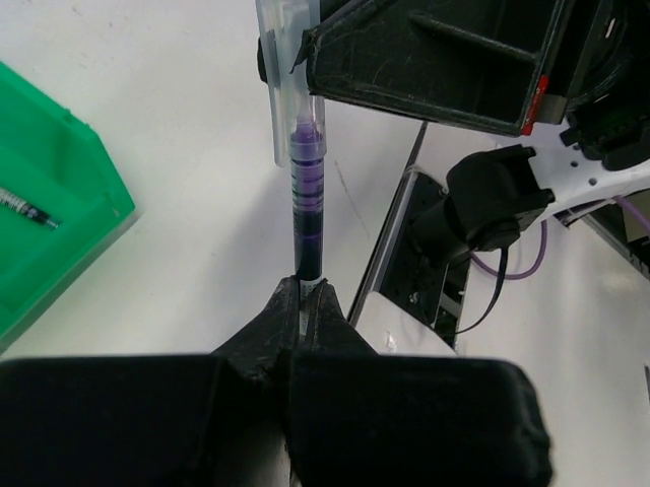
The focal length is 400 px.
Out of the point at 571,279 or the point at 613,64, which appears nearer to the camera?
the point at 613,64

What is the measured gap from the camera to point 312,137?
11.2cm

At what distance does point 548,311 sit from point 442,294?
215 mm

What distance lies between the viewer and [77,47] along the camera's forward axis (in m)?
0.358

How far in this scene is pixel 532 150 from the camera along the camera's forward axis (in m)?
0.356

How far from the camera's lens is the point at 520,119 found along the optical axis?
0.420ft

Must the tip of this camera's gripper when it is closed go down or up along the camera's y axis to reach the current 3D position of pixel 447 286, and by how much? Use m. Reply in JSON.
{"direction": "down", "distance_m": 0.031}

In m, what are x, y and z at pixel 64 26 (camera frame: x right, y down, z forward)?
(-0.238, -0.201, 0.360)

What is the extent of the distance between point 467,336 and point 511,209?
18.3cm

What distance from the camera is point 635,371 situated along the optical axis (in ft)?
2.037

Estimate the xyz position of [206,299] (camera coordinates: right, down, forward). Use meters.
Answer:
(-0.097, 0.043, 0.325)

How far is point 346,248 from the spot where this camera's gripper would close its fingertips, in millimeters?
277

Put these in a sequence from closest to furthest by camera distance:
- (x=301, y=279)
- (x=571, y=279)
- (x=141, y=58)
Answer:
(x=301, y=279) → (x=141, y=58) → (x=571, y=279)

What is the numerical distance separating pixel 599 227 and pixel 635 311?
0.536 ft

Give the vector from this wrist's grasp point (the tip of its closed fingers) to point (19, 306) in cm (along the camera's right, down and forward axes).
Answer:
(-17.5, 1.9, 8.4)

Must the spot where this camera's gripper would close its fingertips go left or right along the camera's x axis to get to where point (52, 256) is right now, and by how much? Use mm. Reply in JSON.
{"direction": "left", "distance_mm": 163}

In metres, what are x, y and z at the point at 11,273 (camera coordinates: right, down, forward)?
(-0.179, 0.015, 0.226)

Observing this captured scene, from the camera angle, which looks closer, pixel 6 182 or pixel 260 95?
pixel 6 182

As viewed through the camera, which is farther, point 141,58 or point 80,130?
point 141,58

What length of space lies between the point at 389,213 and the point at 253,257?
190mm

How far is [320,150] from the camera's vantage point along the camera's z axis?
11.6 centimetres

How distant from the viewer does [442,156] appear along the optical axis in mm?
580

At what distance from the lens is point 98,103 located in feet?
1.135

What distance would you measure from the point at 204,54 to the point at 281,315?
0.416 m

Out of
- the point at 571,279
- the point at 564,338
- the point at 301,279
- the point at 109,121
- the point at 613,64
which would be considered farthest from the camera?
the point at 571,279

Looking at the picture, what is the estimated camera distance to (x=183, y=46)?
42.1 cm

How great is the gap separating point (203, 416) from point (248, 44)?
513 mm
